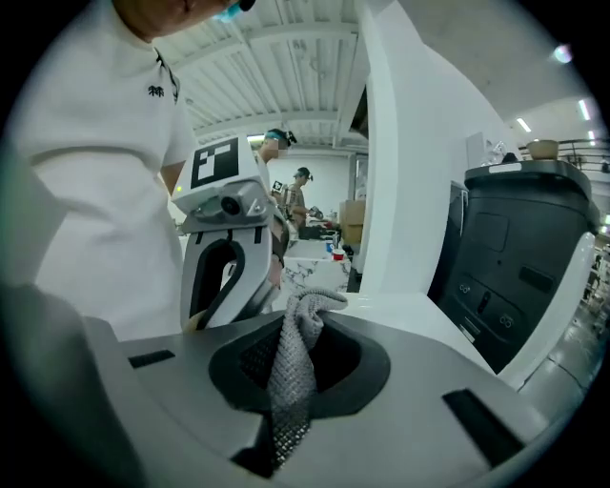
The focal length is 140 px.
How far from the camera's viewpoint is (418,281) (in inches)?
19.19

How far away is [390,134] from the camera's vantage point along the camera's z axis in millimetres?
425

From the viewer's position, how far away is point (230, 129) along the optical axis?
2422 millimetres

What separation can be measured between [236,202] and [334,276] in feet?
2.57

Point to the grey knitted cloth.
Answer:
(303, 319)

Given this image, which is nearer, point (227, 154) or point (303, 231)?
point (227, 154)

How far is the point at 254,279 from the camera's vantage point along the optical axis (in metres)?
0.11

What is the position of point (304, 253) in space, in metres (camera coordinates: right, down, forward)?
(-0.005, 0.104, 1.143)

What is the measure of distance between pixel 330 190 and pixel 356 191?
1.20m

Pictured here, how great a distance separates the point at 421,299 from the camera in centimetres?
45.3

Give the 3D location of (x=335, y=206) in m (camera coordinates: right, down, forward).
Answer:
(0.705, -0.794, 3.311)

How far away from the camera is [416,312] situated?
16.00 inches

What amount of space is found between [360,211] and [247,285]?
1636 millimetres

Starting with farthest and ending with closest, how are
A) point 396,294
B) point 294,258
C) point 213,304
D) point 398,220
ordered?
point 294,258
point 396,294
point 398,220
point 213,304

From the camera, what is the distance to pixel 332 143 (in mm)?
3194

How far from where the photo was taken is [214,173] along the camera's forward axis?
0.374ft

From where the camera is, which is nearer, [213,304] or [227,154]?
[213,304]

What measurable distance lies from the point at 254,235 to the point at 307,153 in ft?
12.45
